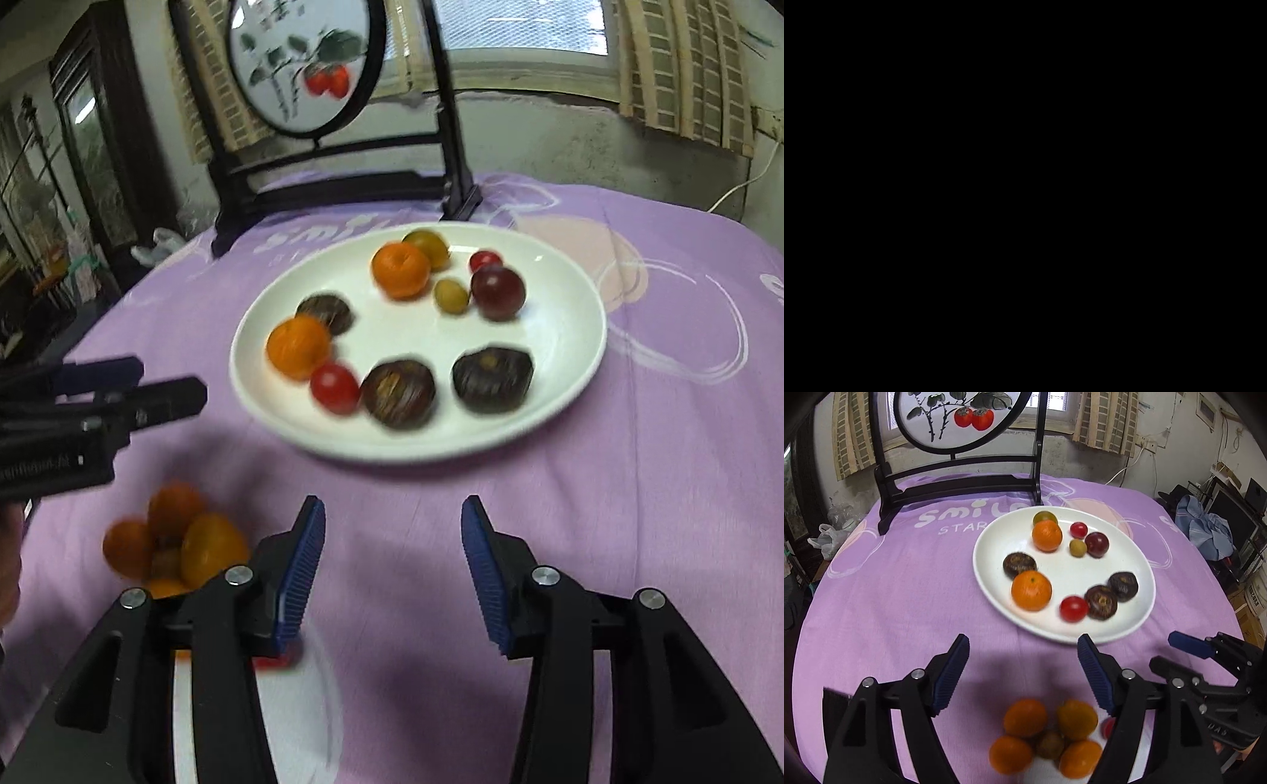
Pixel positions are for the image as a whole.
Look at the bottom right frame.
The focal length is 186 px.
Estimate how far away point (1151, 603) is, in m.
0.19
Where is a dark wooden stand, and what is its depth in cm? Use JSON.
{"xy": [959, 479], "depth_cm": 32.5}
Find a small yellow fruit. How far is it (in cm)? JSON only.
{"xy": [1078, 547], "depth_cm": 25.7}
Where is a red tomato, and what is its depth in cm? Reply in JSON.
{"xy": [1073, 608], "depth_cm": 18.5}
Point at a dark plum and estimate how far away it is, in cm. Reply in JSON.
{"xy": [1098, 544], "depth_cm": 25.2}
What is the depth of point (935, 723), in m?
0.13
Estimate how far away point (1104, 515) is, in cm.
34.4
